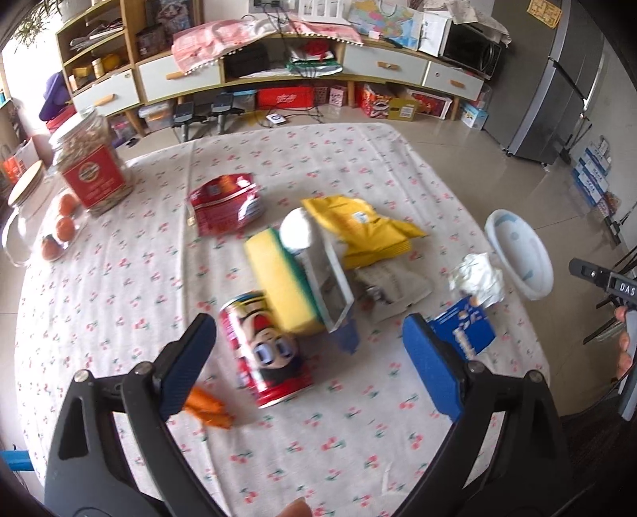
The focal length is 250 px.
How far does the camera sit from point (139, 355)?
0.598 ft

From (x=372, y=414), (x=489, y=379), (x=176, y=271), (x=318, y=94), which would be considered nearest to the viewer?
(x=489, y=379)

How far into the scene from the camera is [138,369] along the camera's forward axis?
0.205 feet

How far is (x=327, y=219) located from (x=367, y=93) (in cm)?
112.9

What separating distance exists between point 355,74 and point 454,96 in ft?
2.389

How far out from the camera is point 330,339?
214 millimetres

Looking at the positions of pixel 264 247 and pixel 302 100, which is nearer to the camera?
pixel 264 247

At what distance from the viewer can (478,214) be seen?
2.570 ft

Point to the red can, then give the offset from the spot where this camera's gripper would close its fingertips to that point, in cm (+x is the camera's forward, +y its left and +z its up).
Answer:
(266, 350), offset (2.9, 2.9, -3.6)

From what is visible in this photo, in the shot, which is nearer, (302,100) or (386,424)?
(386,424)

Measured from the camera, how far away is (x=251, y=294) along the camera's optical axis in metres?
0.185

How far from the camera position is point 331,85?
1060 mm

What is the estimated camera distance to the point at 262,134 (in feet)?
1.248

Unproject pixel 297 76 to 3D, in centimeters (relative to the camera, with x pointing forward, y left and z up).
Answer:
(88.3, 4.8, 76.8)

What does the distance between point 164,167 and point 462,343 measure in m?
0.457

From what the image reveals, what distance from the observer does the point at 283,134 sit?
38.3cm

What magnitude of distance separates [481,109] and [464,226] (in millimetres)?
1567

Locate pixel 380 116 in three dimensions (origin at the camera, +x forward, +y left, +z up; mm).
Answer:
(1087, -372, 686)
